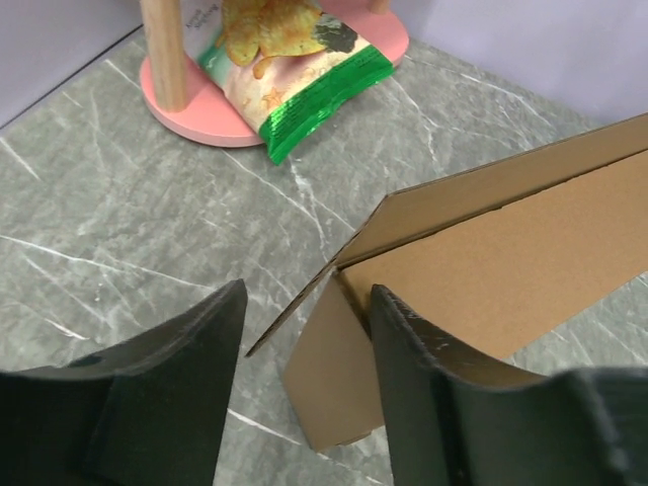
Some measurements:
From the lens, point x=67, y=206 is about 35 cm away.
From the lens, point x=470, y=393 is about 5 cm away.
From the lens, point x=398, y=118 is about 51 cm away.
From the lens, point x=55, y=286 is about 31 cm away.
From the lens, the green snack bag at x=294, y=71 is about 37 cm away.
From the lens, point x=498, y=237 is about 19 cm away.
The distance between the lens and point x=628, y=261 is 21 cm.
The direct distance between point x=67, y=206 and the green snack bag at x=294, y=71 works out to 24 cm.
